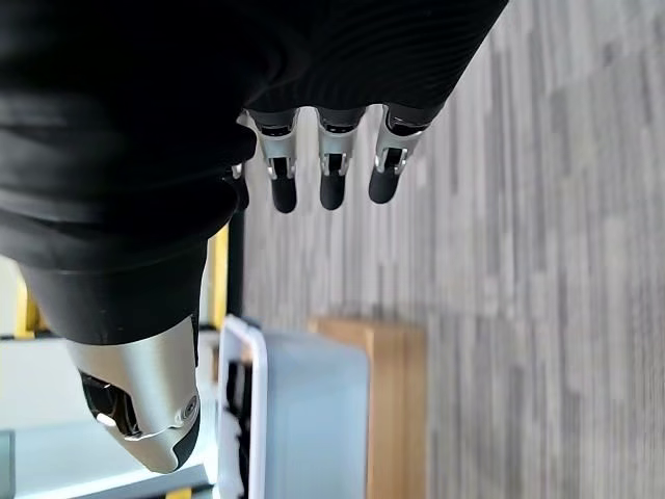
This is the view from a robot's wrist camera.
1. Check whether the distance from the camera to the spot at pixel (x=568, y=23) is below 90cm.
yes
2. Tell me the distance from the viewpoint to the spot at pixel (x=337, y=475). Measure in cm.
Its depth is about 65.1cm.
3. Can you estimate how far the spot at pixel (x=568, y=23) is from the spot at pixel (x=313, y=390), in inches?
I get 29.1in.
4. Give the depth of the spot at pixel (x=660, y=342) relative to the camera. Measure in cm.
That's 41.2cm.
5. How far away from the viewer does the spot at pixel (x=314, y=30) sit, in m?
It's about 0.061m away.
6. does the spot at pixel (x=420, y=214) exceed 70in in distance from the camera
no
